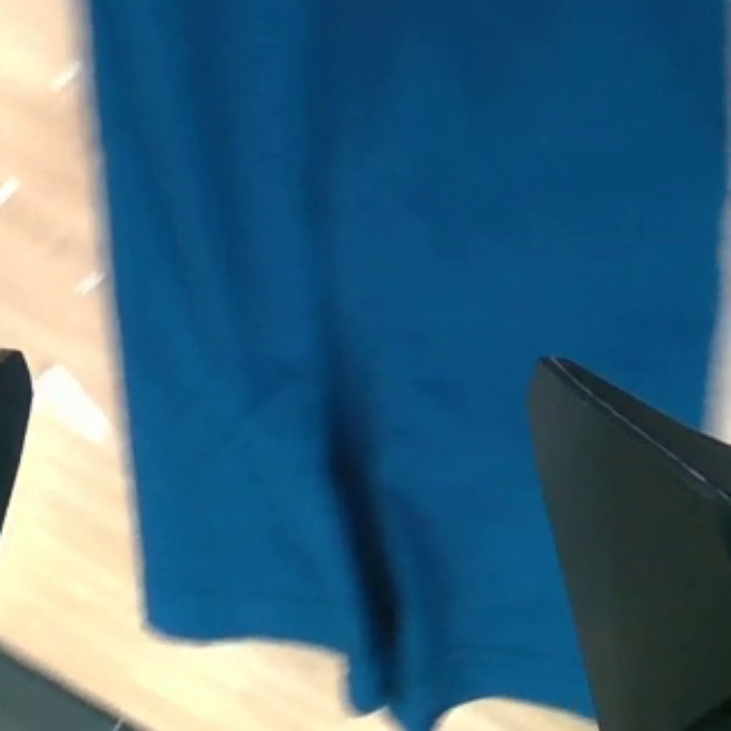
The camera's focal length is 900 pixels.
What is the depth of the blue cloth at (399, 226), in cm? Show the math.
True size ≈ 20.0 cm
Edge pixels: (110, 226), (720, 226)
Size in pixels = 720 − 110 = 610 px
Depth = focal length × true size ÷ size in pixels = 900 × 20.0 ÷ 610 = 29.5 cm
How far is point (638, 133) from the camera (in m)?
0.26
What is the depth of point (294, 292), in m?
0.31
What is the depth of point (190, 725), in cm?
40.0
